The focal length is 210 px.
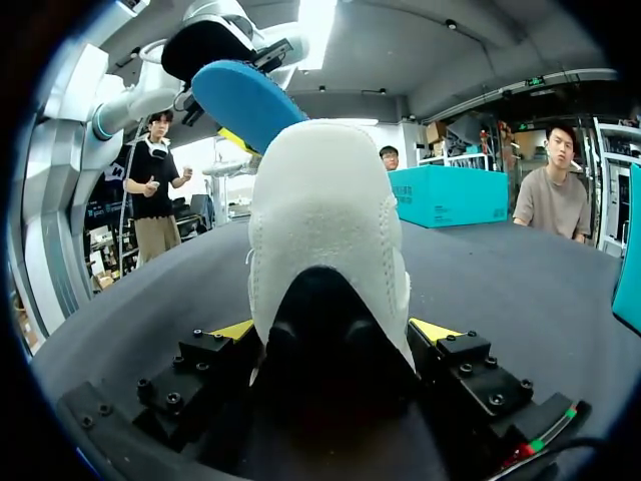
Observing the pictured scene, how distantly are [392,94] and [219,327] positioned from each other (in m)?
6.089

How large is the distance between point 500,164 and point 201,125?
637.0cm

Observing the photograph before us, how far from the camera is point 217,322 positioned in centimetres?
15.1

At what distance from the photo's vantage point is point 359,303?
66mm

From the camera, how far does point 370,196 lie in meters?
0.067

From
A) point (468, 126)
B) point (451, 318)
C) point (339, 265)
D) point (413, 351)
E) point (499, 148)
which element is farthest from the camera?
point (468, 126)

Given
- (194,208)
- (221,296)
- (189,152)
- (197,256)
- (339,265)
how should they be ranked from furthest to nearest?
(189,152), (194,208), (197,256), (221,296), (339,265)

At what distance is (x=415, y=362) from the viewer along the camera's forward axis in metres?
0.090

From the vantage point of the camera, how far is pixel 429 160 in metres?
4.265

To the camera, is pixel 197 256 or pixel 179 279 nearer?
pixel 179 279

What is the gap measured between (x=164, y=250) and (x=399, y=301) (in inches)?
64.06

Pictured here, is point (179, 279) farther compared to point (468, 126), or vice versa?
point (468, 126)

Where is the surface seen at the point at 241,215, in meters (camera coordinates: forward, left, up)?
(1.292, 0.627, 0.204)

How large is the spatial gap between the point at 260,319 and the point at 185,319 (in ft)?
0.466

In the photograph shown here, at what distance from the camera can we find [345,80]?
3686mm

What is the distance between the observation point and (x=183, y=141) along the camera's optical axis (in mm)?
3864

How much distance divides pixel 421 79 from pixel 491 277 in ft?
17.268

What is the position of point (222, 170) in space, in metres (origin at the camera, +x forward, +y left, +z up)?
(1.673, 1.060, 0.708)

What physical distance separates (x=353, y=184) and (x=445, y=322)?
0.415ft

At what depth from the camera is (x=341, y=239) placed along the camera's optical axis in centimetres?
6.6

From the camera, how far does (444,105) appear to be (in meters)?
3.434

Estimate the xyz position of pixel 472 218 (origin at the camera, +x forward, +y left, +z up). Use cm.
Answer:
(44.0, -33.5, 6.8)
